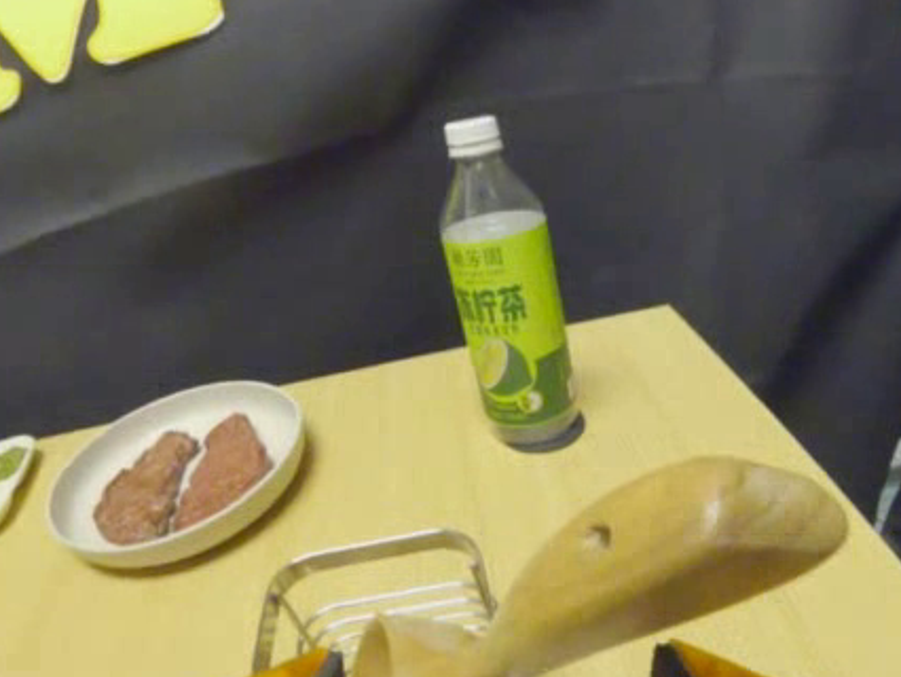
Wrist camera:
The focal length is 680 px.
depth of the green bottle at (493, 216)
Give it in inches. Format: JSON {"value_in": 13.8}
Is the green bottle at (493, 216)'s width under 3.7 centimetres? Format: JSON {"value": false}
